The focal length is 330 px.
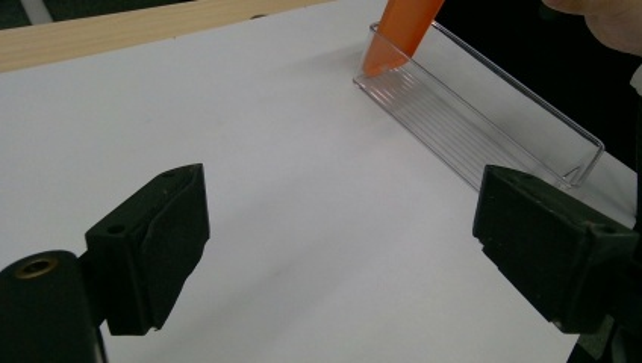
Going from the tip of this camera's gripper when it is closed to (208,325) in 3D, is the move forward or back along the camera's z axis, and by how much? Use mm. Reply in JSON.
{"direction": "forward", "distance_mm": 112}

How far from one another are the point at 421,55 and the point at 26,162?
46.5cm

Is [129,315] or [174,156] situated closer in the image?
[129,315]

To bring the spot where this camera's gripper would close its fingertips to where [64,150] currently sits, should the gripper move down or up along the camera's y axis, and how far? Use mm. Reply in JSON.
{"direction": "up", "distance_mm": 28}

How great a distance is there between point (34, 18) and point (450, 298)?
159.3 cm

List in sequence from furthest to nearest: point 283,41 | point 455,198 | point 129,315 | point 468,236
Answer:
point 283,41, point 455,198, point 468,236, point 129,315

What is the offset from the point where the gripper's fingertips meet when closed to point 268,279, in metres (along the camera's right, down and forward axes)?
(-0.050, 0.073, 0.140)

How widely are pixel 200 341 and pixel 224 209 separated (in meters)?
0.101

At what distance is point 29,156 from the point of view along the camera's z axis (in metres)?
0.262

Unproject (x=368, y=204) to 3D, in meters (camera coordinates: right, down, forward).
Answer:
(0.045, 0.022, 0.313)

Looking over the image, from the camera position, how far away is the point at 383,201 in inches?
12.57

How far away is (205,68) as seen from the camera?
1.201 feet

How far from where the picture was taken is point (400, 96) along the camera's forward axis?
41.8 cm

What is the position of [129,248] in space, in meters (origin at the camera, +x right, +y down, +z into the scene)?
(-0.036, 0.013, 0.061)

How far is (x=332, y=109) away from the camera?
37.7 cm

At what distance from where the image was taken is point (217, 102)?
34.2 centimetres

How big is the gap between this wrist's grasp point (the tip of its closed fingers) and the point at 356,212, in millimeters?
197

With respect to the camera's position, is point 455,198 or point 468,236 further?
point 455,198

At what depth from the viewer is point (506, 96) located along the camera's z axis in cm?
44.8

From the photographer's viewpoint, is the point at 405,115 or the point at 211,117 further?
the point at 405,115

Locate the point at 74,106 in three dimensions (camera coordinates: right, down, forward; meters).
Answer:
(-0.225, -0.069, 0.298)

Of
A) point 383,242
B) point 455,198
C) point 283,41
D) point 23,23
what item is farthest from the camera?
point 23,23

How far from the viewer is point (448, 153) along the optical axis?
38.0 centimetres

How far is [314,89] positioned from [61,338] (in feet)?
1.206

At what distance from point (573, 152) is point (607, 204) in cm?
9.1

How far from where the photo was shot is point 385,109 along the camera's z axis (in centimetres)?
39.8

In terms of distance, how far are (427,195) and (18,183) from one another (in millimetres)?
350
